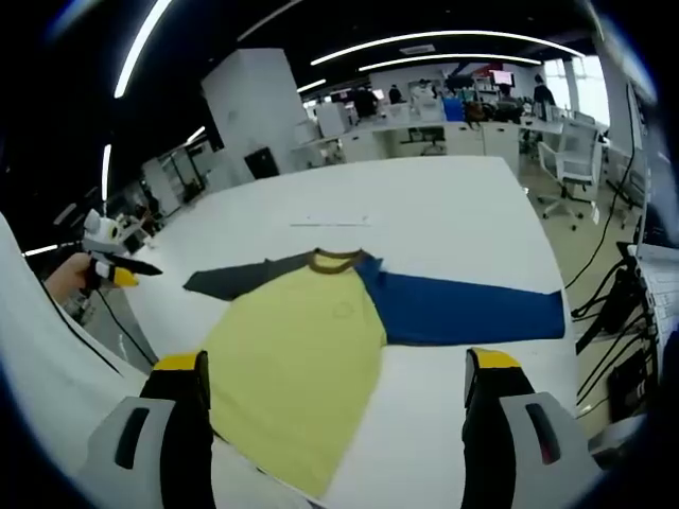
Q: camera to the spot at (258, 94) distance pls
A: 243.2 cm
Q: How far away from the viewer does the spread long-sleeved shirt at (307, 340) sit?
A: 34.4 cm
Q: Is the spot at (366, 180) more remote from the camera than the white table at (446, 202)?
A: Yep
